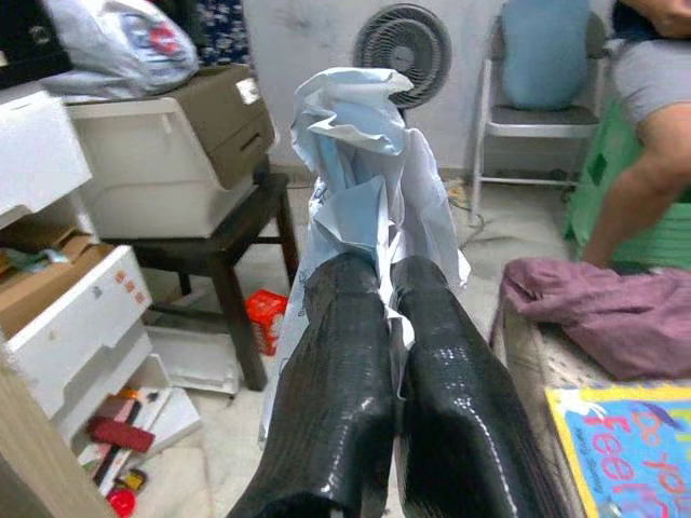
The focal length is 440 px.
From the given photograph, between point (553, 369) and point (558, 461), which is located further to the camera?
point (553, 369)

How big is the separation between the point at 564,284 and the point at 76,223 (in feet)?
2.652

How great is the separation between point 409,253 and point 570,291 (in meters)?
0.564

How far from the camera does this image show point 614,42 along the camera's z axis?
1038 millimetres

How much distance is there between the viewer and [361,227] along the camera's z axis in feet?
0.314

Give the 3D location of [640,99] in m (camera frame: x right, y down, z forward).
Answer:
(0.631, -0.328, 0.935)

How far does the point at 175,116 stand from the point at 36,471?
541mm

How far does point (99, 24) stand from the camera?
0.772 metres

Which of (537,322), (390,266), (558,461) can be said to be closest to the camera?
(390,266)

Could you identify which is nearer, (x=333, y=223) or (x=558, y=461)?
(x=333, y=223)

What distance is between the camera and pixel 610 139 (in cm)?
120.7

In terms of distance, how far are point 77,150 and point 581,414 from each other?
82.5 cm

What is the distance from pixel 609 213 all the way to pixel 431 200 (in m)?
1.084

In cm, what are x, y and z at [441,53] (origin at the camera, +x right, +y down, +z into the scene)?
(23.7, -49.2, 107.8)

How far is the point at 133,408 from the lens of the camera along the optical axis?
1.005m

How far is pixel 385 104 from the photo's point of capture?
0.093 metres

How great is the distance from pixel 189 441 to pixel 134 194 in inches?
21.51

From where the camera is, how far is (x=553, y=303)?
58.7cm

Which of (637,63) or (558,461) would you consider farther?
(637,63)

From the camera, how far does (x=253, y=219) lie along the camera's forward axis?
3.158 ft

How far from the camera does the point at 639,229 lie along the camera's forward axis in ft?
3.291

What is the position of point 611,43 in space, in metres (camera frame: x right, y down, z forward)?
(0.635, -0.500, 1.044)

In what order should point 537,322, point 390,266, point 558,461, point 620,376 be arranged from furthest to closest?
point 537,322 → point 620,376 → point 558,461 → point 390,266
